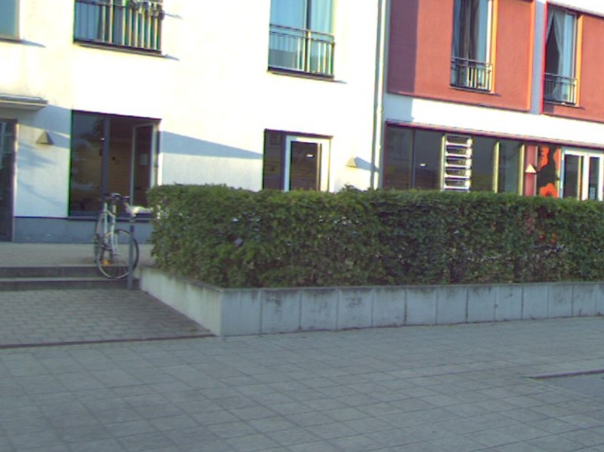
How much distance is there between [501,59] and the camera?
64.3 ft

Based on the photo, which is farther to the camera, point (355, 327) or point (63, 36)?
point (63, 36)

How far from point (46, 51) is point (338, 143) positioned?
6245 mm

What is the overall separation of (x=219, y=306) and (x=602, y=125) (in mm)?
16268

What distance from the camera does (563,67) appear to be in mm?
20858

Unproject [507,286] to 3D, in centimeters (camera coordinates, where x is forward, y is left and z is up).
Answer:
(1075, -283, -80)

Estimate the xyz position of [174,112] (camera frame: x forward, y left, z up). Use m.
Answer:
(15.44, 2.45, 2.10)

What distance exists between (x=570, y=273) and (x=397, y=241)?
3325 mm

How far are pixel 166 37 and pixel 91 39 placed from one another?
4.55ft

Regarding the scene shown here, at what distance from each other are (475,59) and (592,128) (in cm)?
435

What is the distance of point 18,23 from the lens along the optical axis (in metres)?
14.0

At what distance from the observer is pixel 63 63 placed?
47.2 feet

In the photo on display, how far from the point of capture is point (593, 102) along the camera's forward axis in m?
21.4

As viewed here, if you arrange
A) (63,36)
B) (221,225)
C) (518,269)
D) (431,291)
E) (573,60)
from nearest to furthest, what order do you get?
(221,225), (431,291), (518,269), (63,36), (573,60)

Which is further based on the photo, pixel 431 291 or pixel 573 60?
pixel 573 60

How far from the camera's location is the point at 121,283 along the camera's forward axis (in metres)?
11.0

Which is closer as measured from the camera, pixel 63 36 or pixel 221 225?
pixel 221 225

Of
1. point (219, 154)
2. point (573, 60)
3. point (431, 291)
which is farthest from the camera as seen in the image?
point (573, 60)

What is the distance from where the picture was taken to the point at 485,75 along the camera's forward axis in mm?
19499

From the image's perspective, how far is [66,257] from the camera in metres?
11.4

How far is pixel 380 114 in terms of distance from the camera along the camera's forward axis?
58.7ft

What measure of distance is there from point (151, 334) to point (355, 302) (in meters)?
2.48

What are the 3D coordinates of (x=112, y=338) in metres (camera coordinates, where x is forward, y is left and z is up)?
(7.98, 1.87, -1.08)
